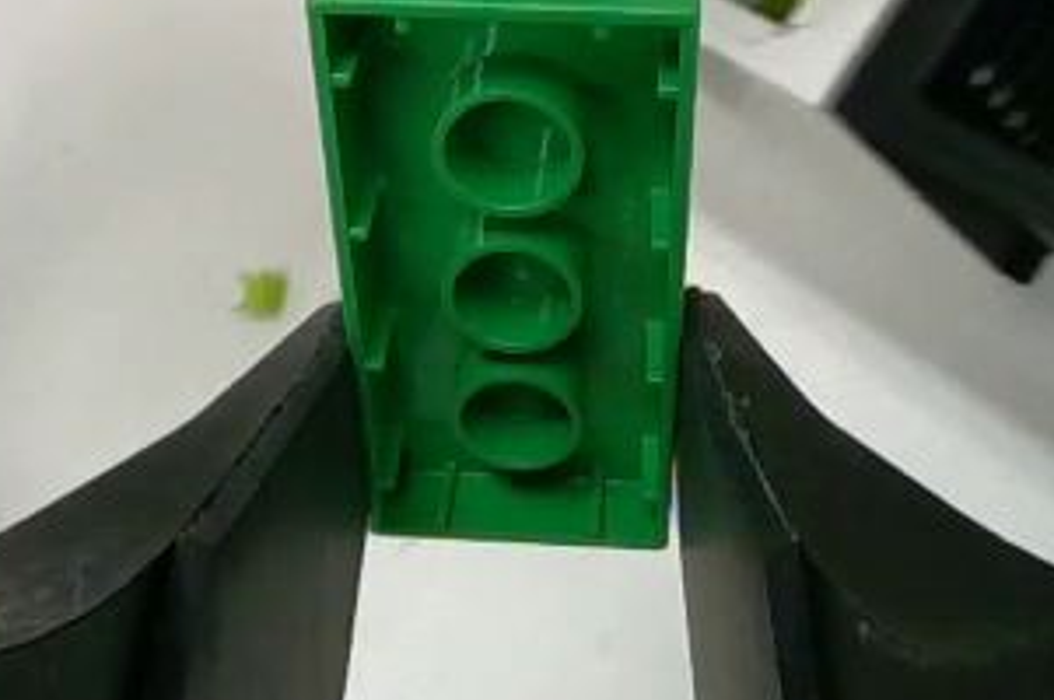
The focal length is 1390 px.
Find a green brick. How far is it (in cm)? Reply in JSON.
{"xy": [509, 229], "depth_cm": 12.7}
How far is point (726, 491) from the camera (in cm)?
9.6
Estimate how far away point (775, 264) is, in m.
0.431
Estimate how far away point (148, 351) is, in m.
0.576
